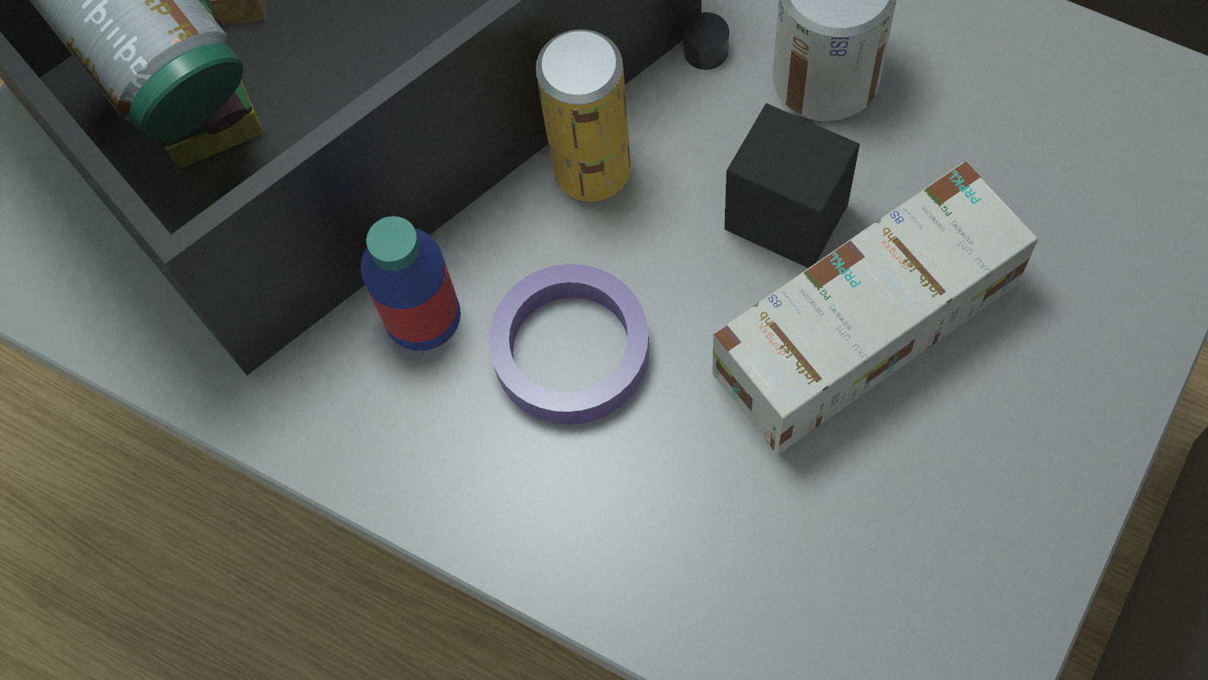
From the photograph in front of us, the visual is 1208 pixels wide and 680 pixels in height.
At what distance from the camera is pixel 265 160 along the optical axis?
1.077 metres

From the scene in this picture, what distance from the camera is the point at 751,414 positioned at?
0.971m

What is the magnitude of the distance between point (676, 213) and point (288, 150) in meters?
0.280

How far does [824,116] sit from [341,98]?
0.337 metres

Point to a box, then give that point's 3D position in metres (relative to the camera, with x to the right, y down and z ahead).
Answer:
(789, 185), at (0.114, -0.095, 0.957)

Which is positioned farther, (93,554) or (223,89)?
(93,554)

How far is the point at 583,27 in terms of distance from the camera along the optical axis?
38.95 inches

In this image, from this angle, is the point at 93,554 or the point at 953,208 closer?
the point at 953,208

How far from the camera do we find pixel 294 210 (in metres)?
0.913

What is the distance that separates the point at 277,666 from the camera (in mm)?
1562

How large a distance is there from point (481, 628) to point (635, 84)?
2.250 ft

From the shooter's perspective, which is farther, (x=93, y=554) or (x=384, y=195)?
(x=93, y=554)

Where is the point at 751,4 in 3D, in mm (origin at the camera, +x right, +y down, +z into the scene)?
(106, -239, 1107)

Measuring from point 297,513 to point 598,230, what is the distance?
0.707 metres

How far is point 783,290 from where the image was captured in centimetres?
94.5

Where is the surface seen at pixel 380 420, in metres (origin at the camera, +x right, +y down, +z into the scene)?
(-0.144, 0.052, 1.000)

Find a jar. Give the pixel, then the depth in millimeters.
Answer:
[150, 59], 921 millimeters

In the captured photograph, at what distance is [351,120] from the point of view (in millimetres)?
890

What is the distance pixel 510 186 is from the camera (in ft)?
3.481
